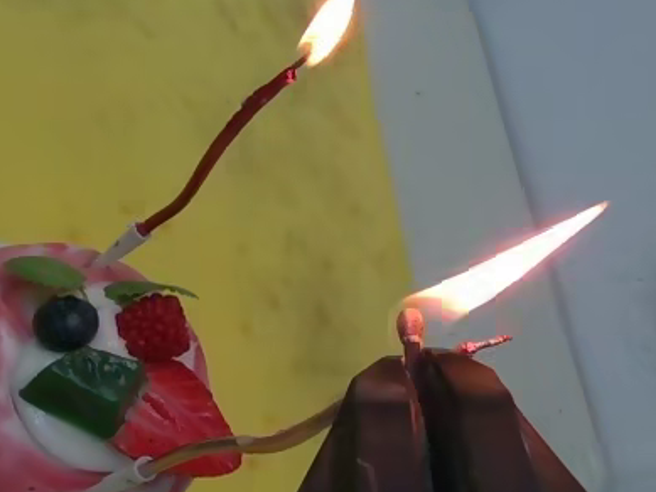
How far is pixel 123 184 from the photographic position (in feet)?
0.961

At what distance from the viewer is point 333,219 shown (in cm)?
39.4

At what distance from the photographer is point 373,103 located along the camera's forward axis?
49.0cm

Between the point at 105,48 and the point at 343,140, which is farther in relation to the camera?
the point at 343,140

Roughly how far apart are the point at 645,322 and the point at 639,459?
0.123m

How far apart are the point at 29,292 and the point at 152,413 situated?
0.043 m

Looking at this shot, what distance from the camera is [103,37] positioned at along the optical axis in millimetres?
324

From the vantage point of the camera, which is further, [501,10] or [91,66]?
[501,10]

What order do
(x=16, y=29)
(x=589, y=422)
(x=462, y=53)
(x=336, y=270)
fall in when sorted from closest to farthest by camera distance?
(x=16, y=29) → (x=336, y=270) → (x=589, y=422) → (x=462, y=53)

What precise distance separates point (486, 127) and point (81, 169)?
1.589 ft

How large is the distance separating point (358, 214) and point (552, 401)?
25.6 centimetres

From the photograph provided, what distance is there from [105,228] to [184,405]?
13.0 cm

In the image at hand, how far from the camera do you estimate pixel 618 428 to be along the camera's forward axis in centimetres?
56.4

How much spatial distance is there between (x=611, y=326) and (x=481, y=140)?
0.716 ft

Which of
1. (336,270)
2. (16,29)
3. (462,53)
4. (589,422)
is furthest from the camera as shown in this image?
(462,53)

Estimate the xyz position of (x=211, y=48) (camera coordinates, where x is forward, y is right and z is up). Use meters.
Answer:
(0.381, -0.064, 0.110)

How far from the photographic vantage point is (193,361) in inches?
7.17

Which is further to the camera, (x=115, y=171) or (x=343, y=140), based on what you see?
(x=343, y=140)

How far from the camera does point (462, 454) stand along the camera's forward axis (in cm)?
6.9

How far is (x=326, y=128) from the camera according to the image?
432 mm

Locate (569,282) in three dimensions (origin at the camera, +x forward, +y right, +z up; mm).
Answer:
(632, 240, -37)

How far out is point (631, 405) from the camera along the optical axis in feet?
1.842

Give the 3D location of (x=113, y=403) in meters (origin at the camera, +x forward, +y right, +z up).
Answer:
(0.155, -0.051, -0.038)
